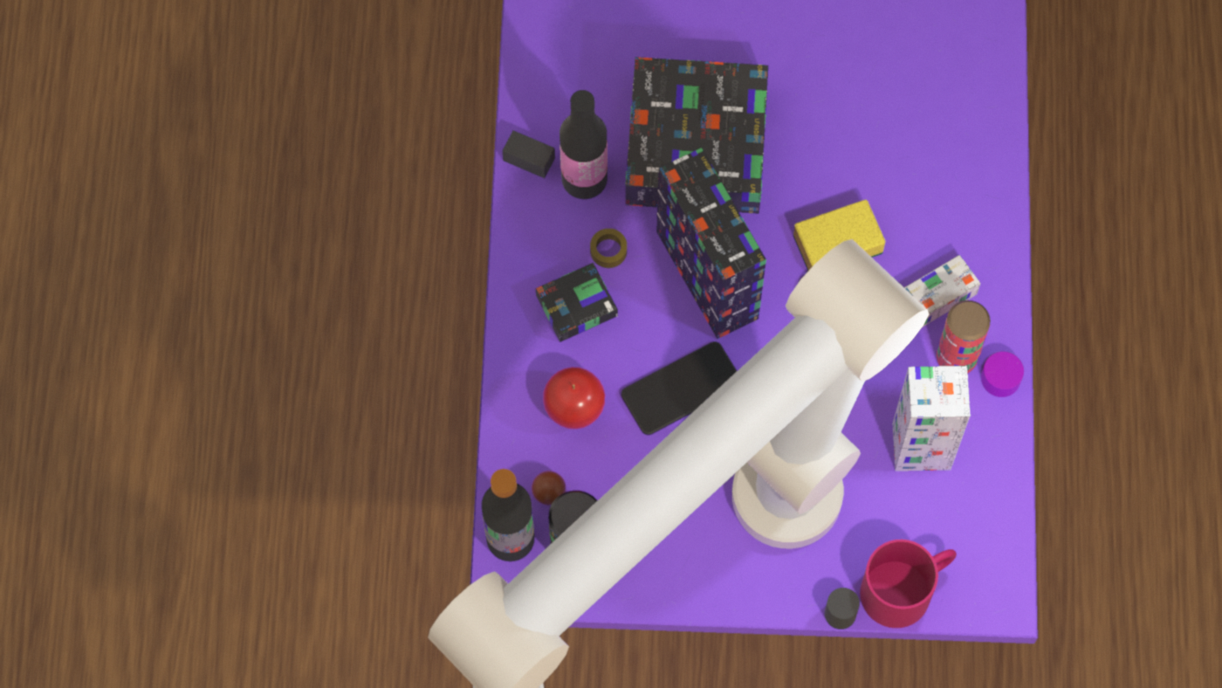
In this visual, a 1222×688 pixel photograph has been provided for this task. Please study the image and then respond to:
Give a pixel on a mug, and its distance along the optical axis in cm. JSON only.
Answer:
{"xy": [901, 581], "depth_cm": 342.3}

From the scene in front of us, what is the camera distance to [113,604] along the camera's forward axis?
4.367 metres

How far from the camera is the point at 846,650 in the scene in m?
4.338

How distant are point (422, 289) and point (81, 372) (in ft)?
1.862

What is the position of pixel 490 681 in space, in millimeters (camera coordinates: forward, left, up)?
(2980, 128, -361)

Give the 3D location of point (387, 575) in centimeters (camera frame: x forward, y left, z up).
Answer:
(438.3, 35.2, -36.5)

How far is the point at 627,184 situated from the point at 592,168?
54 mm

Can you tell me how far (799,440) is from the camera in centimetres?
319.0

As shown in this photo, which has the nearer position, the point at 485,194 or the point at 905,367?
the point at 905,367

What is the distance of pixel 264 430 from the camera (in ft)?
14.661

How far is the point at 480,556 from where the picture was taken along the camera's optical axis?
3.440 meters

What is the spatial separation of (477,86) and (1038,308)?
1007 millimetres

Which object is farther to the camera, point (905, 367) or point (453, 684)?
point (453, 684)

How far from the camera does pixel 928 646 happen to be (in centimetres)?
434.0

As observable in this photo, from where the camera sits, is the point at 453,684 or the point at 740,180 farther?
the point at 453,684

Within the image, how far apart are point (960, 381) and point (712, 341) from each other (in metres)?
0.371

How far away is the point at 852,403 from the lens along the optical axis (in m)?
3.130

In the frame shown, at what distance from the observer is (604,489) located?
11.387 feet
